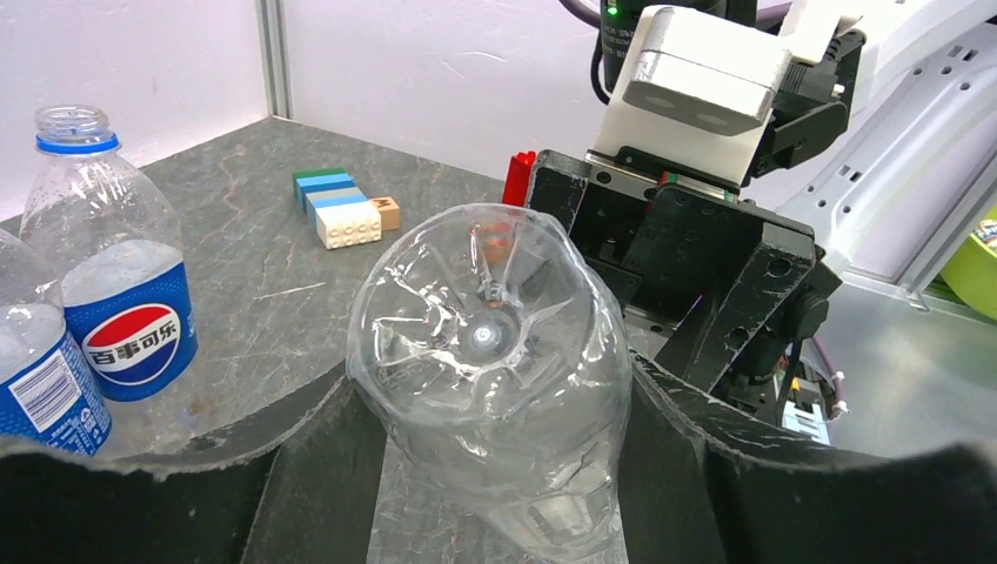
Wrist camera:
Operator: What's the biggest dimension of the labelled bottle at (x=98, y=222)?
Robot: 6.5 inches
Operator: Checking: how far is the labelled bottle at (x=98, y=222) from my camera right now?
Robot: 9.9 inches
